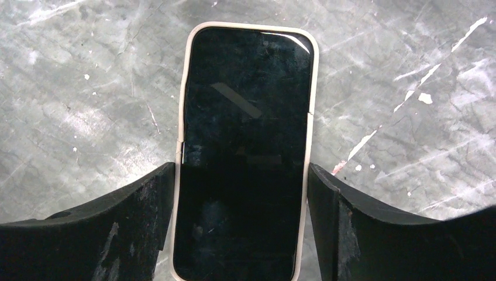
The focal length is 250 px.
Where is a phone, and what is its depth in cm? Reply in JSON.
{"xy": [247, 102], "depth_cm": 15.0}
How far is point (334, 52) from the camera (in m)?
0.156
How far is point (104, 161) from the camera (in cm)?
15.3
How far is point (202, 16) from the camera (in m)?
0.154
